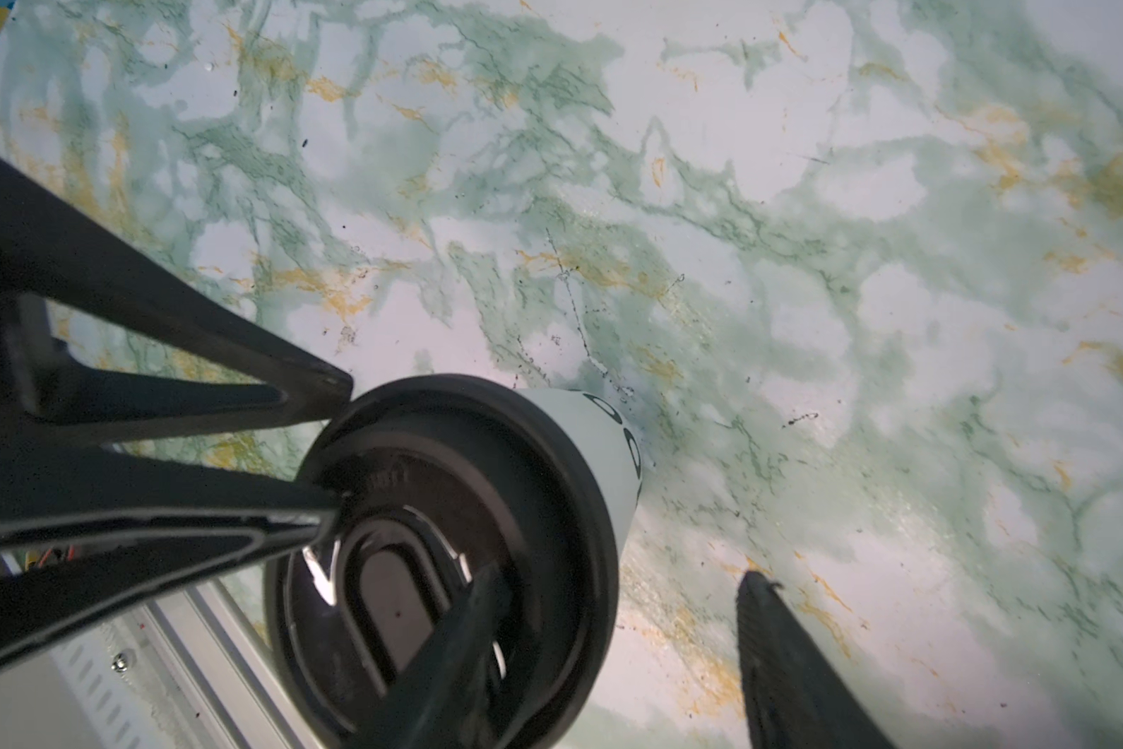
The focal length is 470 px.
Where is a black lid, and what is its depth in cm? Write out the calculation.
Location: (461, 477)
Opposite edges: (314, 547), (617, 585)
Apparent size = √((617 − 314)² + (585 − 547)²) = 305 px
Actual size ≈ 7.0 cm
Distance from the camera = focal length × actual size / apparent size = 470 × 7.0 / 305 = 10.8 cm
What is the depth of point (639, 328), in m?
0.21
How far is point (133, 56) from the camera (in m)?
0.29
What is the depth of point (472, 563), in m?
0.10
